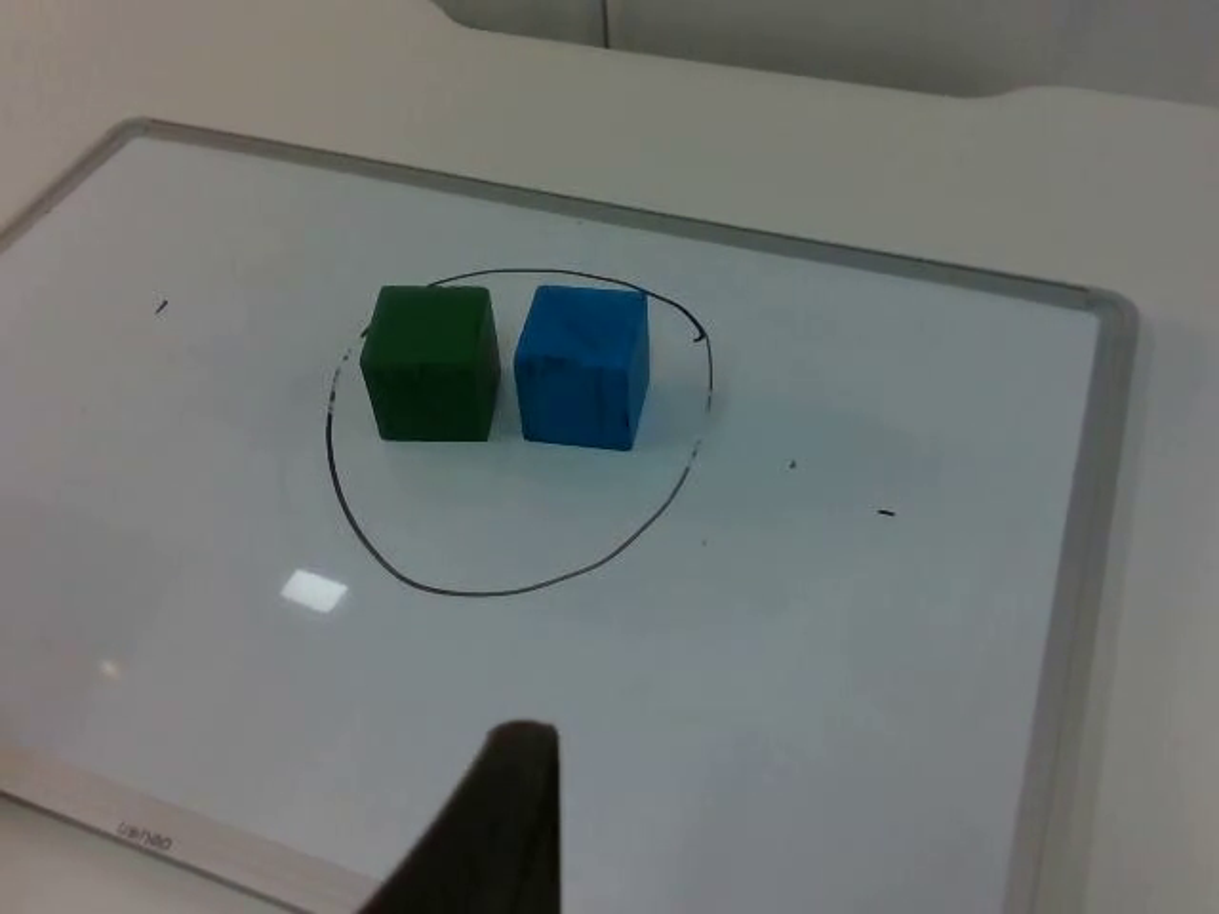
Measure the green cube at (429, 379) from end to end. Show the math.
True size ≈ 6.5 cm
Endpoints: (428, 438), (432, 288)
Apparent size = √((432 − 428)² + (438 − 288)²) = 150 px
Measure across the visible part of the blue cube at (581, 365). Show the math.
True size ≈ 6.7 cm
Endpoints: (575, 444), (588, 288)
Apparent size = √((588 − 575)² + (444 − 288)²) = 157 px
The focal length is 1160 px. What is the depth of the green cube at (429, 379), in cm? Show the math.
Distance from the camera = focal length × true size ÷ apparent size = 1160 × 6.5 ÷ 150 = 50.3 cm
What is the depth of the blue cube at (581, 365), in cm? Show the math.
Distance from the camera = focal length × true size ÷ apparent size = 1160 × 6.7 ÷ 157 = 49.5 cm
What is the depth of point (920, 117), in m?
0.679
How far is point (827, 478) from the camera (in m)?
0.489
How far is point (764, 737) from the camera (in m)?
0.409
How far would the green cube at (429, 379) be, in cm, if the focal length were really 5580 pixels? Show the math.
Distance from the camera = focal length × true size ÷ apparent size = 5580 × 6.5 ÷ 150 = 241.8 cm
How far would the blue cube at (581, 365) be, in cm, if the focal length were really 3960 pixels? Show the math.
Distance from the camera = focal length × true size ÷ apparent size = 3960 × 6.7 ÷ 157 = 169.0 cm
